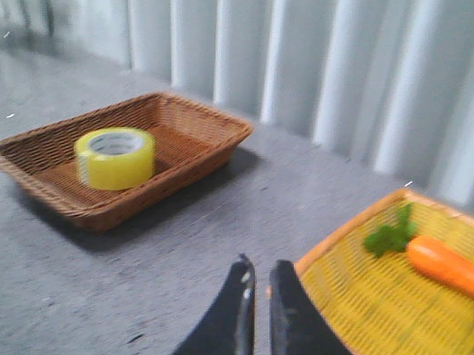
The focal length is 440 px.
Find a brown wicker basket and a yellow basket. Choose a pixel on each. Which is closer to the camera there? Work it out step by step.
Brown wicker basket: at (197, 137), depth ≈ 78.8 cm
Yellow basket: at (405, 325), depth ≈ 47.2 cm
Comparison: 47.2 < 78.8
Closer to the camera: yellow basket
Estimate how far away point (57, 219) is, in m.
0.60
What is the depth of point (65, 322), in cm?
45.7
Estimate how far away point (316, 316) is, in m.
0.08
